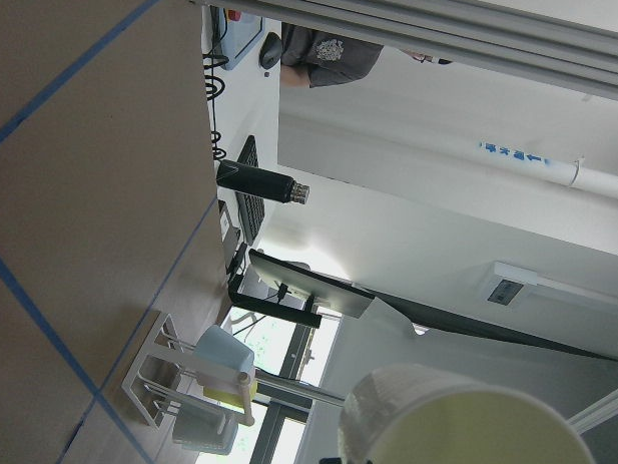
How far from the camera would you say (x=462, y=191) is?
249.0cm

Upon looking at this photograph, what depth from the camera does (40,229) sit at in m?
0.43

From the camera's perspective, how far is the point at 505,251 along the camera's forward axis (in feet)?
8.26

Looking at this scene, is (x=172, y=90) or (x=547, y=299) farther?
(x=547, y=299)

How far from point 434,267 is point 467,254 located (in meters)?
0.24

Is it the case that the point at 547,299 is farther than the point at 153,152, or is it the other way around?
the point at 547,299

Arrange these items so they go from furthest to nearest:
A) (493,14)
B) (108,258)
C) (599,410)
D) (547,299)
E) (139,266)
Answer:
(547,299), (599,410), (139,266), (108,258), (493,14)

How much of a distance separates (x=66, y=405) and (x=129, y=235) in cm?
21.4

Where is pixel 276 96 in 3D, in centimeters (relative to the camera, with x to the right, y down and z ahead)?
(-10.2, -43.0, 148.5)

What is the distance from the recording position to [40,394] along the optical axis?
49.4 centimetres

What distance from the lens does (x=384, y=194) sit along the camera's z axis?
2461mm

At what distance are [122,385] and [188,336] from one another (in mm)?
247

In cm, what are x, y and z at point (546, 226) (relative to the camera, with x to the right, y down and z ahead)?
(122.2, -2.6, 238.6)

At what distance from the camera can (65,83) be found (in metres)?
0.41

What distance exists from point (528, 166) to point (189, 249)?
7.149ft

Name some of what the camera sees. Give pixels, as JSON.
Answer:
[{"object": "white tapered plastic cup", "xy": [464, 424]}]

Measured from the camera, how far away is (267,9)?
1.796ft

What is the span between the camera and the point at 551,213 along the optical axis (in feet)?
7.99
